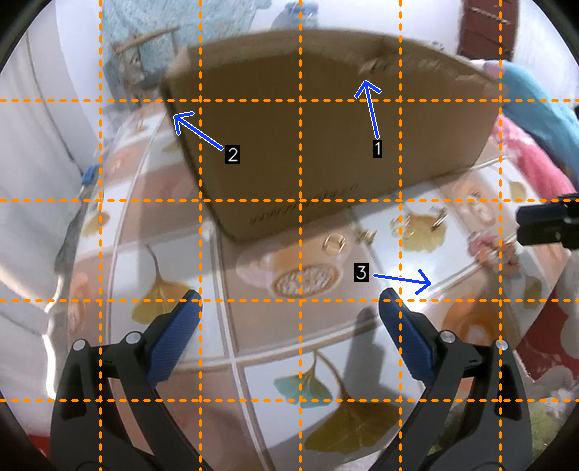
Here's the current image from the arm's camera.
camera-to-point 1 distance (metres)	0.08
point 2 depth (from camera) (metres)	0.07
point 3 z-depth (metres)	0.13
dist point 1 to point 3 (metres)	0.13
